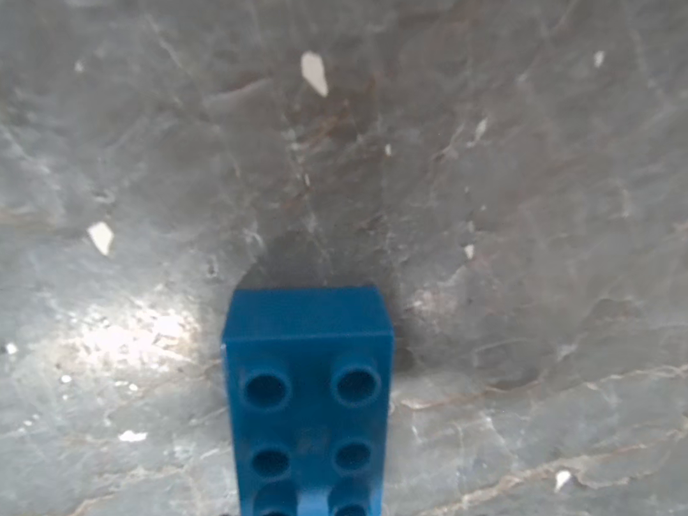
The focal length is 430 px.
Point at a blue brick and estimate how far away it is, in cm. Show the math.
Location: (308, 342)
Endpoints: (234, 439), (385, 435)
Span in the image = √((385 − 234)² + (439 − 435)²) = 151 px
Real span ≈ 3.0 cm
Depth = focal length × real span ÷ span in the image = 430 × 3.0 ÷ 151 = 8.5 cm
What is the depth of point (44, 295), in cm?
8.8
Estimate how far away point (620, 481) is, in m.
0.137
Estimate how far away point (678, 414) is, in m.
0.127
